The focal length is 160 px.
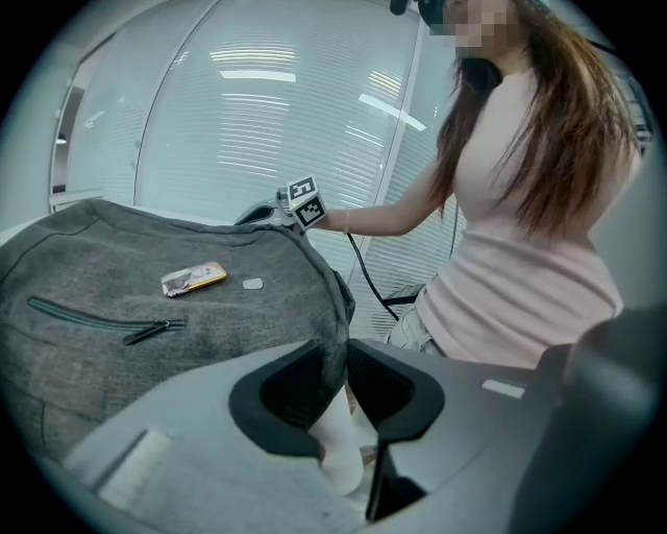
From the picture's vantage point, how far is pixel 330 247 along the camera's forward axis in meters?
0.65

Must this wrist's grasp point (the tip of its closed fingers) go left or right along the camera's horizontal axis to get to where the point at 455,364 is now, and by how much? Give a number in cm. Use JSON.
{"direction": "right", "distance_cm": 5.1}

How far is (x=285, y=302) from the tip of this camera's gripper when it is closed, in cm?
6.7

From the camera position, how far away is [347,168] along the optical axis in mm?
547

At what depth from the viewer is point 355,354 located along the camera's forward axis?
95mm

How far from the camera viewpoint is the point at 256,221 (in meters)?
0.30

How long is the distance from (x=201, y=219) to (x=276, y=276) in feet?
1.82

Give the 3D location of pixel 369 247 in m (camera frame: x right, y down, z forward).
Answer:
(0.158, -0.072, 0.678)

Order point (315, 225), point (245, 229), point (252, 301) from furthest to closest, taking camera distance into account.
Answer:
point (315, 225) > point (245, 229) > point (252, 301)

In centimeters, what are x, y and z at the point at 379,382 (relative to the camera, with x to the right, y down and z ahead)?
(2.4, 6.1, 6.8)

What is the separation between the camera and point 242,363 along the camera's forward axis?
0.215 feet

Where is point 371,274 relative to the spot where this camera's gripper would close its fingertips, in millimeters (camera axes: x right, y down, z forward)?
(172, -2, 621)

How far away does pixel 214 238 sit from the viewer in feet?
0.74

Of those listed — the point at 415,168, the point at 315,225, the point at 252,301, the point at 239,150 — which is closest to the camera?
the point at 252,301

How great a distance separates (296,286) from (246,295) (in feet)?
0.18

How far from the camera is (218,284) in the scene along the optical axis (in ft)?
0.49

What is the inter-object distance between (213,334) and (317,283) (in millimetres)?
104

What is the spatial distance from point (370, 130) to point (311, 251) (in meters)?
0.61

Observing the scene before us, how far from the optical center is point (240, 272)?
0.18m

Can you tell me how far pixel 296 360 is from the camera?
3.05 inches

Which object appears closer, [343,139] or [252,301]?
[252,301]

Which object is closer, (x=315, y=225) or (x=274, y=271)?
(x=274, y=271)

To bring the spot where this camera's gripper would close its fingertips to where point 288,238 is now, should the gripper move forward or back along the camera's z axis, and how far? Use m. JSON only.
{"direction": "forward", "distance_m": 0.138}

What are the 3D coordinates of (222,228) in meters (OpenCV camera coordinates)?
(-0.203, -0.064, 0.250)

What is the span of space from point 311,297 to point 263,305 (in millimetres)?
47

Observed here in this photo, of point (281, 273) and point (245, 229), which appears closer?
point (281, 273)

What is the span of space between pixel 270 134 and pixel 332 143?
23.5 cm
